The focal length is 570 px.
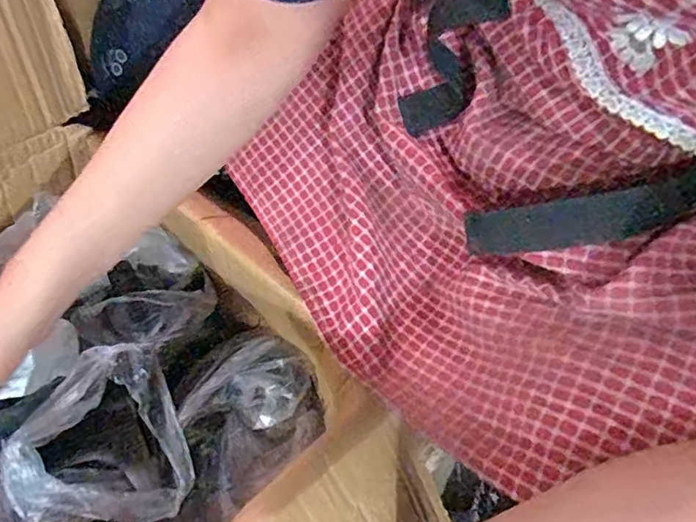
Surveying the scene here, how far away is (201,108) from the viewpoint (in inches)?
13.74

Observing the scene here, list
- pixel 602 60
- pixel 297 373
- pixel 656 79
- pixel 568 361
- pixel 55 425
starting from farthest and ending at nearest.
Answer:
pixel 297 373 > pixel 55 425 > pixel 568 361 > pixel 602 60 > pixel 656 79

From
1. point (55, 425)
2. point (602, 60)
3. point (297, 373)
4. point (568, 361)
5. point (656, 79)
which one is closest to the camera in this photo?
point (656, 79)

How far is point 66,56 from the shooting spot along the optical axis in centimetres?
47.4

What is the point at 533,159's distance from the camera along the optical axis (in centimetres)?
37.8

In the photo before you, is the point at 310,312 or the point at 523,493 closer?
the point at 523,493

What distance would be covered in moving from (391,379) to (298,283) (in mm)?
107

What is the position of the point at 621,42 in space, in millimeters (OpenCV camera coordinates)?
(132, -108, 294)

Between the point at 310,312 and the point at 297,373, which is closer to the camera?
the point at 310,312

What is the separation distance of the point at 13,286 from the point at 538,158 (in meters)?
0.349

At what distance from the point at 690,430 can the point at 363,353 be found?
19.3 centimetres

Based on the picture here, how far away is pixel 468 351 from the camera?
41.1cm

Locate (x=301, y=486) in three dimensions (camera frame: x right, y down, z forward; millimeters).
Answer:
(-32, 146, 372)

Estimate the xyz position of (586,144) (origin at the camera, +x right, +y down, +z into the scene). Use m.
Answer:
(0.144, -0.072, 0.367)

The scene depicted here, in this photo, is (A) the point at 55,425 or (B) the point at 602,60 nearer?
(B) the point at 602,60

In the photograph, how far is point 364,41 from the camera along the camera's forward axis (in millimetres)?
436

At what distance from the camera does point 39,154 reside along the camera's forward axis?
1.613 feet

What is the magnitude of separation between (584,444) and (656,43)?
7.92 inches

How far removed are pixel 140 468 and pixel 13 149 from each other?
299 mm

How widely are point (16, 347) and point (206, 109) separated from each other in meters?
0.195

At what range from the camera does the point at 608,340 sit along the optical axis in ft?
1.136

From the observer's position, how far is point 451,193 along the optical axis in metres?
0.382

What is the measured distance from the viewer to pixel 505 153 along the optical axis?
381 millimetres
